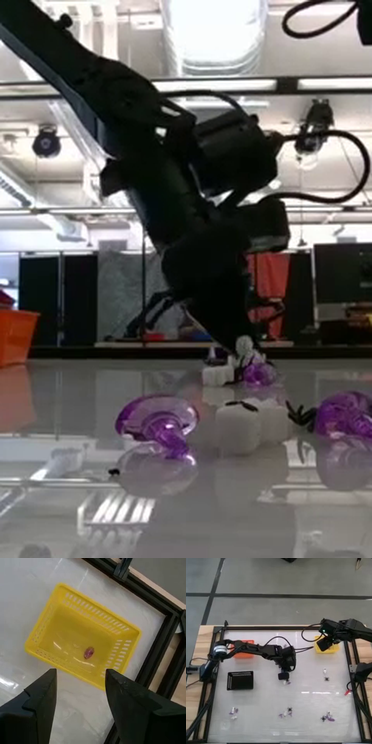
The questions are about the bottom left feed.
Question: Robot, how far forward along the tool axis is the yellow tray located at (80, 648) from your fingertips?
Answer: around 191 mm

